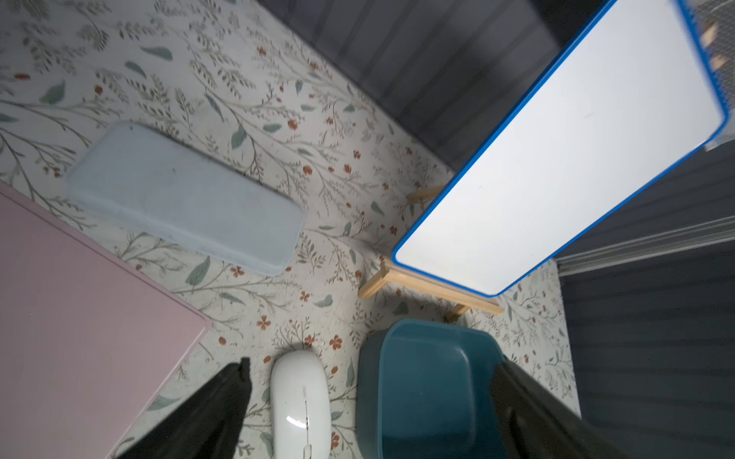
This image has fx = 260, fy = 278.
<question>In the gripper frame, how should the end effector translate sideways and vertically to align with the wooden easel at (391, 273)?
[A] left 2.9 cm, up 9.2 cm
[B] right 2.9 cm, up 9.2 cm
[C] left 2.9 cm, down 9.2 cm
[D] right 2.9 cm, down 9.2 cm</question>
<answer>D</answer>
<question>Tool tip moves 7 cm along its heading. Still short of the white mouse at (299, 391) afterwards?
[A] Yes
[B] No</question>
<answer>A</answer>
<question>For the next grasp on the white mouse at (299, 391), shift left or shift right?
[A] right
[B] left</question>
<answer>B</answer>
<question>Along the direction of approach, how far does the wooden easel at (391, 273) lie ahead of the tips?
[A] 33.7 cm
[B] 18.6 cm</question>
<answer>B</answer>
